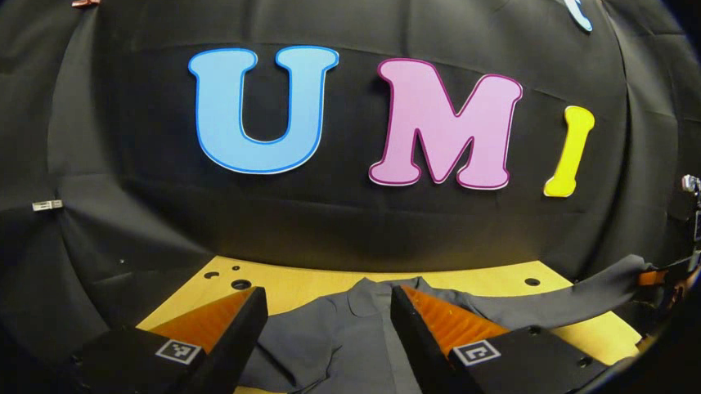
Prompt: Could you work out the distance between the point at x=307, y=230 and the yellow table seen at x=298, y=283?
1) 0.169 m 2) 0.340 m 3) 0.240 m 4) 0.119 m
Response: 1

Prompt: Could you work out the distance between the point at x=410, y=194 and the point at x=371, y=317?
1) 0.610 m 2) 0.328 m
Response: 2

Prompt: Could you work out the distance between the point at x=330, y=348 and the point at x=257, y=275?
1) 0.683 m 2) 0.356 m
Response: 2

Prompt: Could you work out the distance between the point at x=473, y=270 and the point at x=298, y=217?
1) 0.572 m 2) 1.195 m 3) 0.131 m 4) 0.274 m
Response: 1

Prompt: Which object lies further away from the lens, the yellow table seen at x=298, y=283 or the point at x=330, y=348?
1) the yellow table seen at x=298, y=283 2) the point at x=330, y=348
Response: 1

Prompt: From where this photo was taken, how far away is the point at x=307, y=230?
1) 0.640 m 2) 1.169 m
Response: 1

